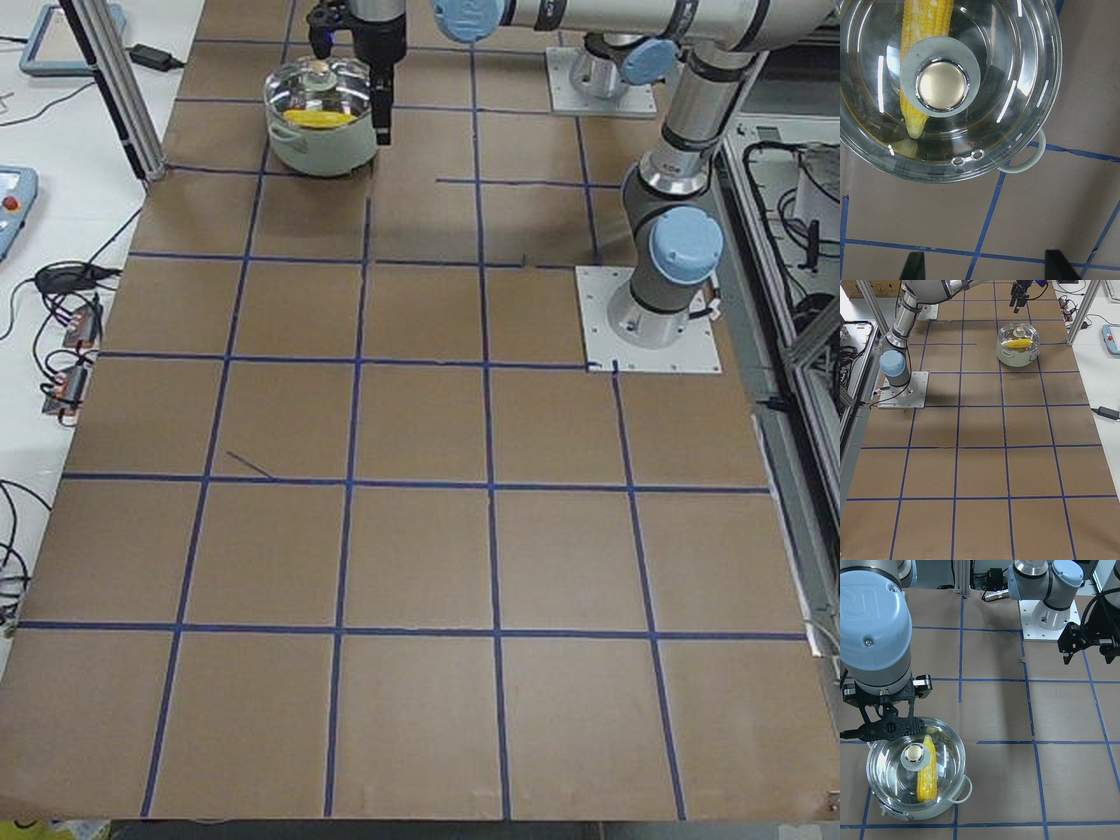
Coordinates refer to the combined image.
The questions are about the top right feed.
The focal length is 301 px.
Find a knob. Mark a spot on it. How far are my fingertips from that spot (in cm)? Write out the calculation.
Where the fingertips would meet: pixel (984, 267), depth: about 16.0 cm
Knob: pixel (942, 84), depth: about 23.5 cm
Ahead = object depth - fingertip depth = 23.5 - 16.0 = 7.5 cm
Right of the fingertips: about -2.8 cm
Down from the fingertips: about -11.4 cm
Total distance = sqrt(ahead^2 + right^2 + down^2) = sqrt(7.5^2 + (-2.8)^2 + (-11.4)^2) = 13.9 cm
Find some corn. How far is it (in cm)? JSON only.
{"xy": [926, 23], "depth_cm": 30.5}
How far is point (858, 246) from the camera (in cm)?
53.3
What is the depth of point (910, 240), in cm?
54.0
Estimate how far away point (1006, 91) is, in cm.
36.2
